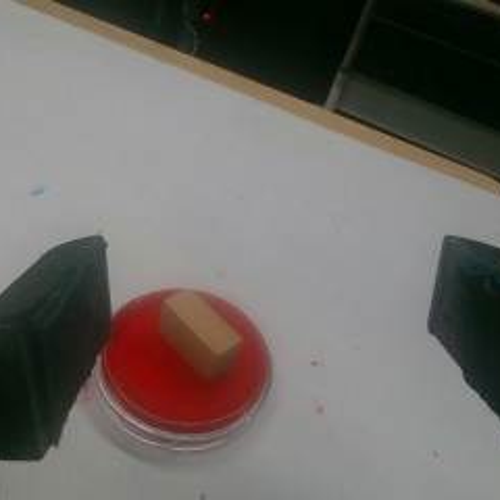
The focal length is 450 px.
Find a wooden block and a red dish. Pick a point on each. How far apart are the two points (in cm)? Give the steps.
Wooden block: pixel (198, 334), depth ≈ 18.4 cm
Red dish: pixel (184, 376), depth ≈ 19.5 cm
Difference across the image ≈ 2.1 cm
Depth difference = 19.5 − 18.4 = 1.1 cm
Straight-line distance = √(difference across the image² + depth difference²) = √(2.1² + 1.1²) = 2.4 cm
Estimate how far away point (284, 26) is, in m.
1.611
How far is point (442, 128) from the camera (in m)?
1.529
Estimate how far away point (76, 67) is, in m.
0.439
